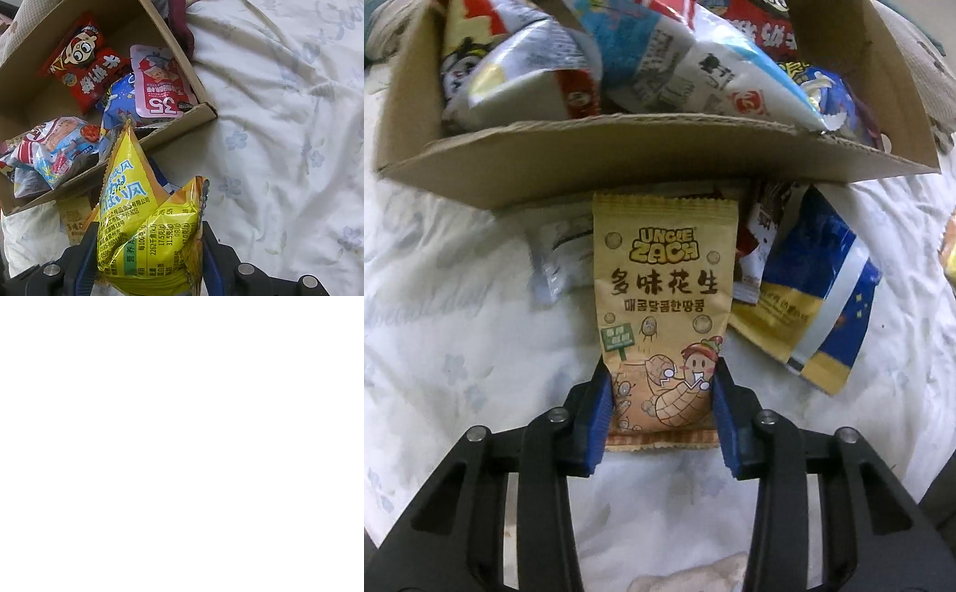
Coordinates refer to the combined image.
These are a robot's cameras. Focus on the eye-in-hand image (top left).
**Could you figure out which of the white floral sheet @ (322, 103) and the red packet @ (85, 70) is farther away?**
The red packet, it's more distant.

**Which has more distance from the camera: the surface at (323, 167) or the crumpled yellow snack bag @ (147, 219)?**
That's the surface at (323, 167).

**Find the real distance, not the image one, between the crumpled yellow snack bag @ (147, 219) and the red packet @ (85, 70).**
I'd say 20.7 centimetres.

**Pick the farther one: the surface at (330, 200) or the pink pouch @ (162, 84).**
The farther one is the pink pouch @ (162, 84).

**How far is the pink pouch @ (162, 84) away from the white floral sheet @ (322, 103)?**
Roughly 15.2 centimetres in a straight line.

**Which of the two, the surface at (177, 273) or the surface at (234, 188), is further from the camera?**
That's the surface at (234, 188).

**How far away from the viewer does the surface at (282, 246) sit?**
Looks like 16.2 centimetres.

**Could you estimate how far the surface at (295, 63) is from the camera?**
Depth: 19.6 centimetres.

